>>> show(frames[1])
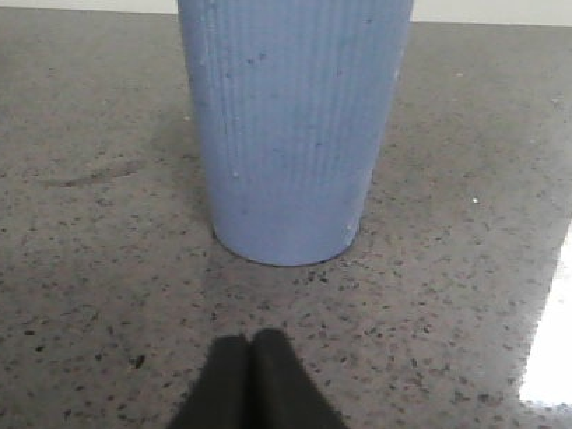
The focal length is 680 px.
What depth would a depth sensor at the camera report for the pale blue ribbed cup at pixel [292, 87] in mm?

205 millimetres.

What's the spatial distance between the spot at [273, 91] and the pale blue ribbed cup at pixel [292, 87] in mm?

6 millimetres.

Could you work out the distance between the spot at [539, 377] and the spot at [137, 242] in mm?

146 millimetres.

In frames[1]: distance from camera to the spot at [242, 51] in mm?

201 millimetres.

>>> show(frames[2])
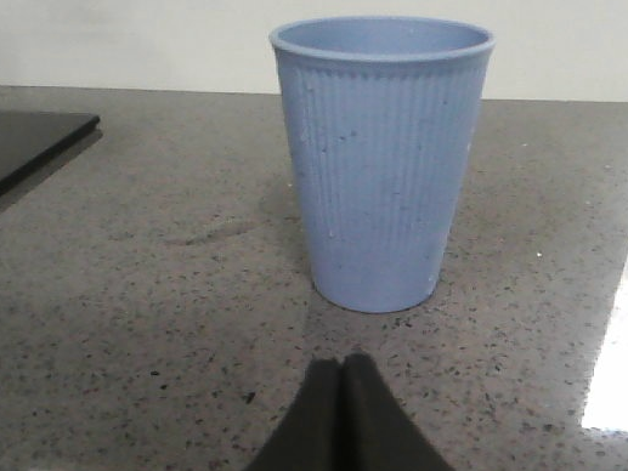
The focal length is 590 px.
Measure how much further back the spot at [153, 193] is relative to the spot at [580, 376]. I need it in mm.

153 millimetres.

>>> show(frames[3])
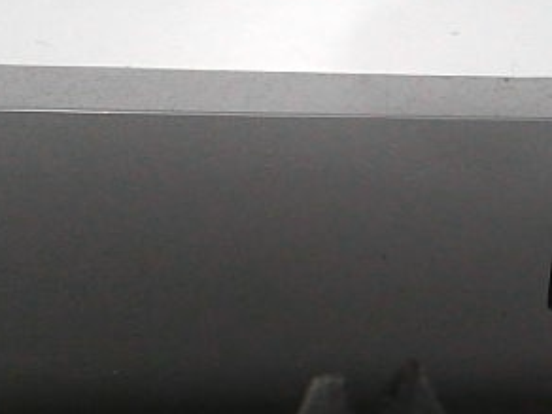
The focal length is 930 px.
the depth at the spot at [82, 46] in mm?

551 millimetres.

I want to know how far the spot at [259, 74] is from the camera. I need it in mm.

548 millimetres.

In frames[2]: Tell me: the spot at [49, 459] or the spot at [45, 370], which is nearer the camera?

The spot at [49, 459].

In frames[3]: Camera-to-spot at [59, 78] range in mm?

532 millimetres.

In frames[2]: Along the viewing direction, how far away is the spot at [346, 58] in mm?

190 millimetres.

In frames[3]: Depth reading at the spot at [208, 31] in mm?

546 millimetres.

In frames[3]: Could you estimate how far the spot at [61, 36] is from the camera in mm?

548 millimetres.

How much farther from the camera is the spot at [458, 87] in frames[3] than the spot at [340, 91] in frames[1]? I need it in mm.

321 millimetres.

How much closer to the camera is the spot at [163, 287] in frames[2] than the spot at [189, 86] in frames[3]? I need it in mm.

251 millimetres.

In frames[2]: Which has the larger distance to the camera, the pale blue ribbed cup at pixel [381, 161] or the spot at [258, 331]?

The spot at [258, 331].

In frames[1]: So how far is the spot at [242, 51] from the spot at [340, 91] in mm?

32 millimetres.

